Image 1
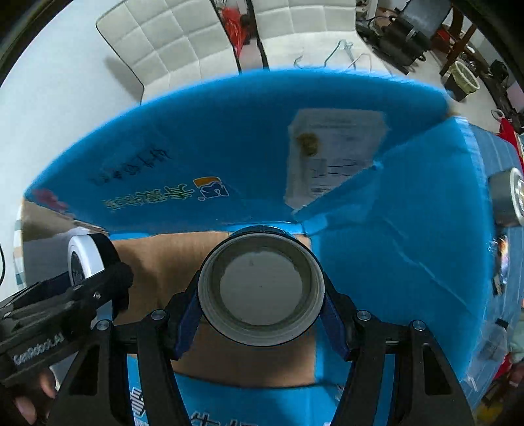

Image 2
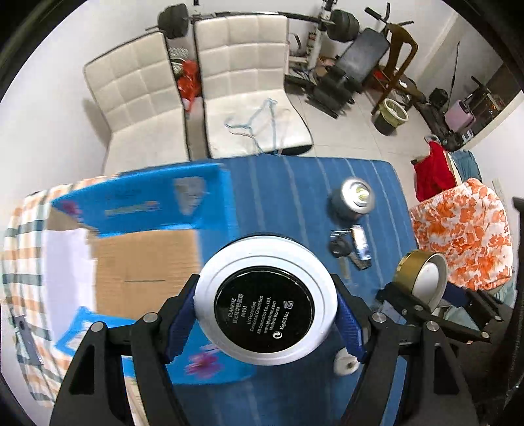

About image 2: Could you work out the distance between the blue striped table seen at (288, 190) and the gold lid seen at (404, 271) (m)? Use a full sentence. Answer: The real-world distance between the blue striped table seen at (288, 190) and the gold lid seen at (404, 271) is approximately 0.25 metres.
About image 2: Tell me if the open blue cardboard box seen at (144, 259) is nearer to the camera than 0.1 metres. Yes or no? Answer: No.
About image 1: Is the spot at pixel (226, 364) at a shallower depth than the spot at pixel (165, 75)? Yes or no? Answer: Yes.
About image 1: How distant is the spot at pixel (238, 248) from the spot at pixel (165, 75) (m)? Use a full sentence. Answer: The Euclidean distance from the spot at pixel (165, 75) to the spot at pixel (238, 248) measures 0.85 metres.
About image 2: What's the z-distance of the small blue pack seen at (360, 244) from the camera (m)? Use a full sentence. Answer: The estimated depth of the small blue pack seen at (360, 244) from the camera is 0.33 metres.
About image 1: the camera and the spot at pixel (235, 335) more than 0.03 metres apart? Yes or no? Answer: Yes.
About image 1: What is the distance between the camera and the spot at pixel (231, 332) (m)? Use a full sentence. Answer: Measured from the camera, the spot at pixel (231, 332) is 0.07 metres away.
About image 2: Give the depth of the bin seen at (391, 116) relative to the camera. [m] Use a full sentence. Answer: The distance from the camera to the bin seen at (391, 116) is 1.17 metres.
